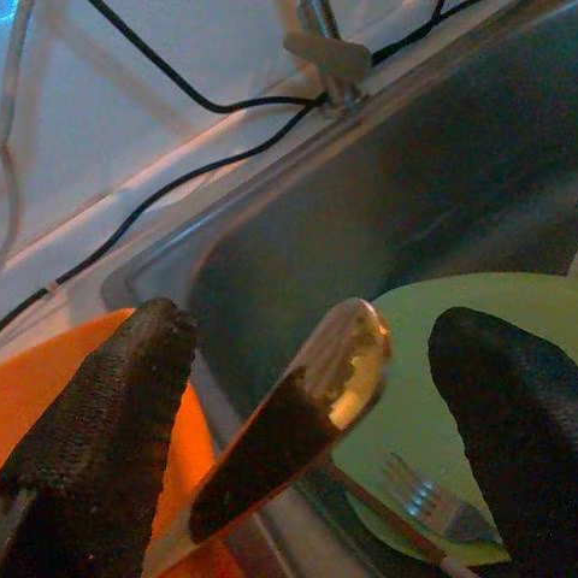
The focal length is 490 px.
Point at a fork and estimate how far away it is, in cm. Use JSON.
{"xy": [426, 500], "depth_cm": 31.7}
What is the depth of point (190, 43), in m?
0.388
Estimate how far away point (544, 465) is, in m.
0.068
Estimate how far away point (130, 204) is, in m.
0.424
